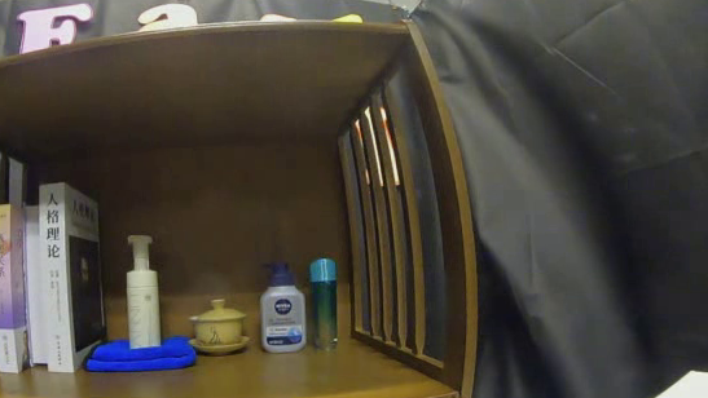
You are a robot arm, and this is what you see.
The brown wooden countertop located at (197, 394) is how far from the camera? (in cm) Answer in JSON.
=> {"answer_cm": 33.2}
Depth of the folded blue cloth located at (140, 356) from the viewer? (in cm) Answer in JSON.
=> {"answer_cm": 40.8}
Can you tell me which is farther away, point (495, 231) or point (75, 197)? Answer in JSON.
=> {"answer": "point (495, 231)"}
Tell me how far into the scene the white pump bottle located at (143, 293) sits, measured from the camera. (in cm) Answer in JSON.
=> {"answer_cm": 48.2}
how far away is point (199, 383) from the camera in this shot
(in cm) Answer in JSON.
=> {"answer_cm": 36.9}
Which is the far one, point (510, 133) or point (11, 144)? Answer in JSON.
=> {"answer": "point (510, 133)"}
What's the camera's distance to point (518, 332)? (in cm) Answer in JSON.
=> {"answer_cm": 97.3}
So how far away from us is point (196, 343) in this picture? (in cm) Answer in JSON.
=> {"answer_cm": 51.2}
